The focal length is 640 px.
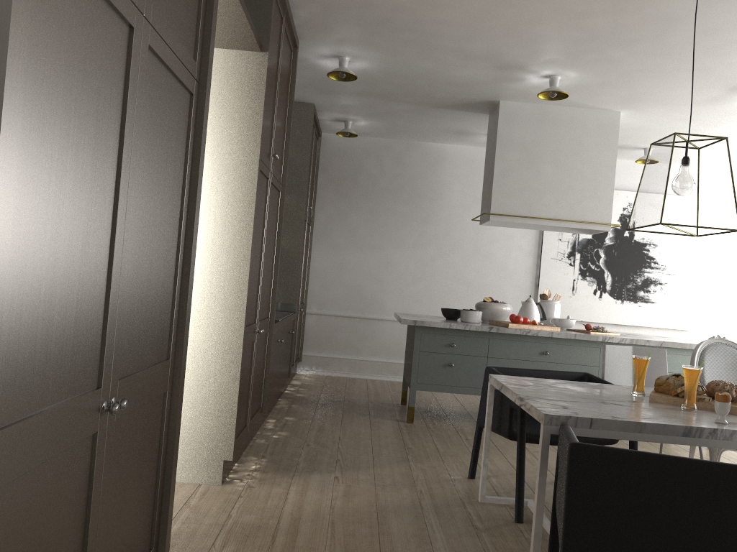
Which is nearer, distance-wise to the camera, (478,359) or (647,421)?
(647,421)

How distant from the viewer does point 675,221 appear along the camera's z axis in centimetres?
629

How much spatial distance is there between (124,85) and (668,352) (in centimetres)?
417

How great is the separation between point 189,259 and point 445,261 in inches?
182

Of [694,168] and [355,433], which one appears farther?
[694,168]

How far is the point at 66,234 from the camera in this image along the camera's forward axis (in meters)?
1.12

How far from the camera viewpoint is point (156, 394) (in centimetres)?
169

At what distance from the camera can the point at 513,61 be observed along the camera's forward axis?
390cm

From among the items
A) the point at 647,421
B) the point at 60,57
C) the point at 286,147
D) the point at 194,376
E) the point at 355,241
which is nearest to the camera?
the point at 60,57

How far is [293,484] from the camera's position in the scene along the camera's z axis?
2.93m

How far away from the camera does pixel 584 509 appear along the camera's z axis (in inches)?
63.3

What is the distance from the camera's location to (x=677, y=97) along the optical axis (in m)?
4.30

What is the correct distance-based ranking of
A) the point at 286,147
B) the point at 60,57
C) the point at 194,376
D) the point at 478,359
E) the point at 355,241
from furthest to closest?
the point at 355,241 → the point at 478,359 → the point at 286,147 → the point at 194,376 → the point at 60,57

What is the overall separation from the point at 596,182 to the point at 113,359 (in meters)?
4.12

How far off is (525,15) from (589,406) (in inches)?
80.0

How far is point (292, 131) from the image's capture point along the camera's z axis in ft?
17.1

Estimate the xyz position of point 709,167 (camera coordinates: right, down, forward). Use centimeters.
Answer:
(338, -108, 634)

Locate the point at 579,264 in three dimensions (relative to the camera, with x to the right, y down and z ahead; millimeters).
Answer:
(2069, -110, 6272)

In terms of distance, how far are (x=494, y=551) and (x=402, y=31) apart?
2.71m

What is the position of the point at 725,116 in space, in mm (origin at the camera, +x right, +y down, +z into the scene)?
(2582, -1159, 4620)

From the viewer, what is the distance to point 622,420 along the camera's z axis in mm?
2065

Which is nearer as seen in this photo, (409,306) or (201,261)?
(201,261)

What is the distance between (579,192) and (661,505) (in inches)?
137
